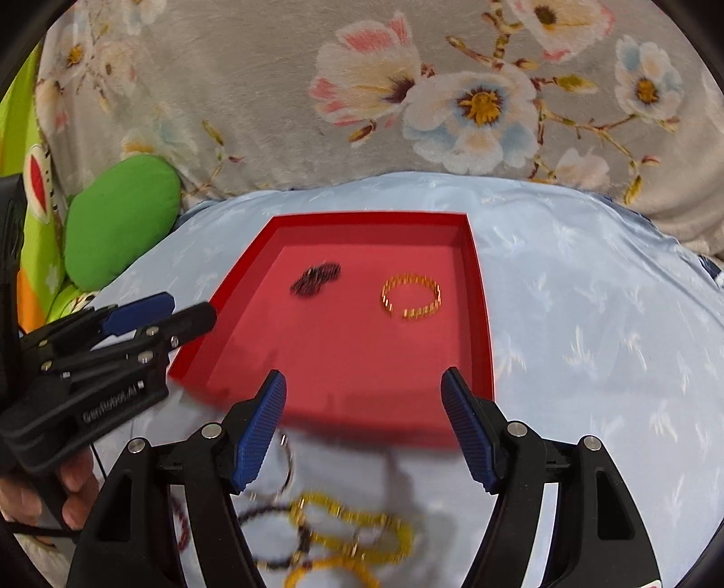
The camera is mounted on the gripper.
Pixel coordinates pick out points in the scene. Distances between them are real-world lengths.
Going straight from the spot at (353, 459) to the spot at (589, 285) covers 0.313 m.
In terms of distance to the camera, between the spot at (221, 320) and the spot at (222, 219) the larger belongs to the spot at (222, 219).
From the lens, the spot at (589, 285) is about 0.251 m away.
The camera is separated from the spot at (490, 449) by 0.067 m.
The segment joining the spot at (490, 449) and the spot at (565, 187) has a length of 0.480 m.
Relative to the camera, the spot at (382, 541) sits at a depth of 0.131 m.
